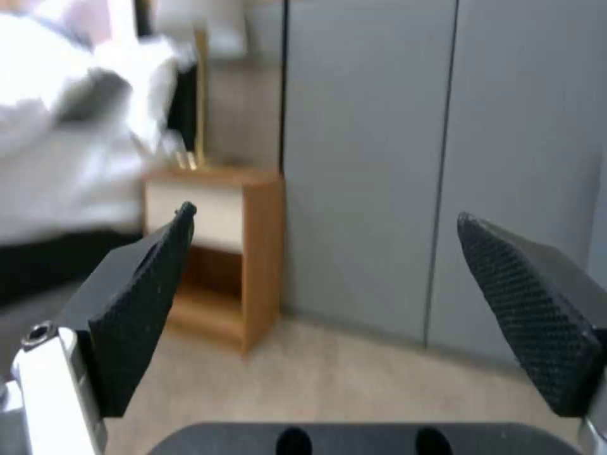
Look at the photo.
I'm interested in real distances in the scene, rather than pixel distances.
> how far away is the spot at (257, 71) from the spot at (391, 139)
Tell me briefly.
Estimated: 19.8 in.
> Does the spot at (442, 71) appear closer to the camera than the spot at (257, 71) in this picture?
yep
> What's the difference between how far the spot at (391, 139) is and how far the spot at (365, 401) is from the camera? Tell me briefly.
The spot at (391, 139) is 6.9 in farther back.
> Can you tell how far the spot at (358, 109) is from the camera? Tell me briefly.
Around 39.7 in.
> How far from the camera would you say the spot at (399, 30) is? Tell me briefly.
I'd say 36.8 in.
